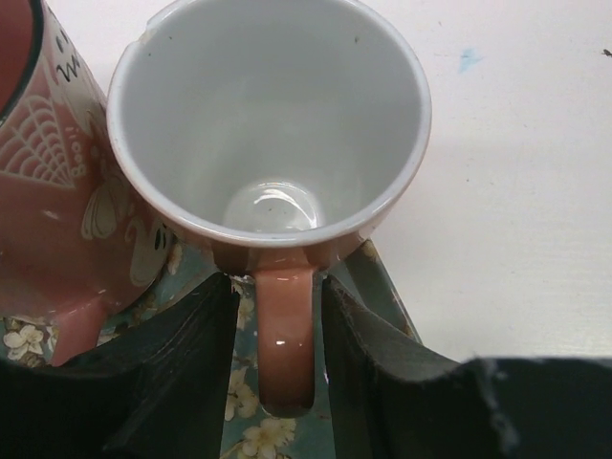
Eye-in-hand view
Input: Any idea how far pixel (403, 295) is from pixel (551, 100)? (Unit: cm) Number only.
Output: 14.3
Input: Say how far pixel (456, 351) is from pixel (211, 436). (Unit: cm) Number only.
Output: 12.3
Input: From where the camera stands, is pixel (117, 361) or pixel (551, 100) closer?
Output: pixel (117, 361)
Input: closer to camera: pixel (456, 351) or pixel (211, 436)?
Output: pixel (211, 436)
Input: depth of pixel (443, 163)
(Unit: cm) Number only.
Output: 22.0
